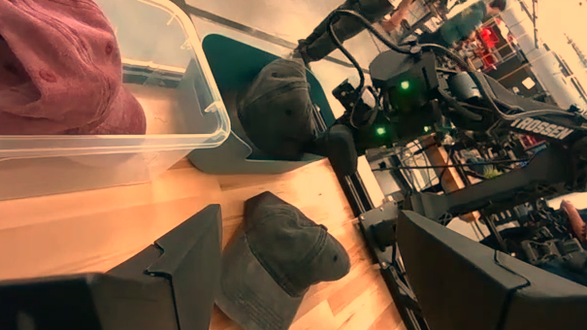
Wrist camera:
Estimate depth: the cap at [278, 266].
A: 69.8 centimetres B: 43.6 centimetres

B

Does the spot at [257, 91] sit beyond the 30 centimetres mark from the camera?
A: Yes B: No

A

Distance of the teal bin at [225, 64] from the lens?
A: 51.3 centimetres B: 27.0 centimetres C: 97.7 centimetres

A

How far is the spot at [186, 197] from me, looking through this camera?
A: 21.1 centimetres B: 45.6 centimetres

B

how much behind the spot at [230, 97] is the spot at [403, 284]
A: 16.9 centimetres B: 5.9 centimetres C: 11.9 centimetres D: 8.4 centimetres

A

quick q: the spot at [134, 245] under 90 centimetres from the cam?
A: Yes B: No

A

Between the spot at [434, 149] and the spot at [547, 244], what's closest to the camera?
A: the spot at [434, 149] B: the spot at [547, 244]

B

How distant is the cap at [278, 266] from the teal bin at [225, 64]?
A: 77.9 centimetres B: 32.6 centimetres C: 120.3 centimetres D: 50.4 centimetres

B

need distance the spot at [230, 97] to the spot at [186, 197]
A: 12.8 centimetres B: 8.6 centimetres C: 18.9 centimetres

C

